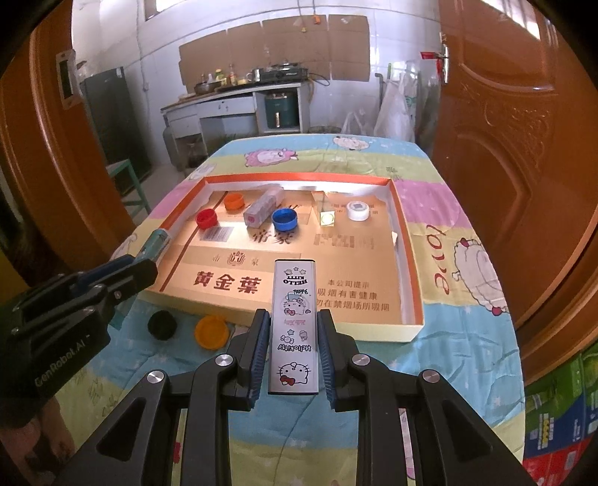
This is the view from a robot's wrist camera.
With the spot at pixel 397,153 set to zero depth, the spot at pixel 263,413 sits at -315 millimeters.
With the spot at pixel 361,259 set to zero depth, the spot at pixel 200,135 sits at 1465 millimeters.
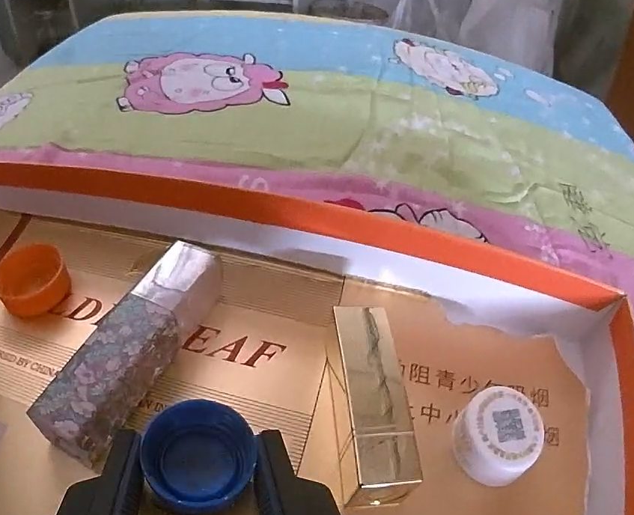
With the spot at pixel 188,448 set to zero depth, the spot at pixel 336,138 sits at 142 millimeters.
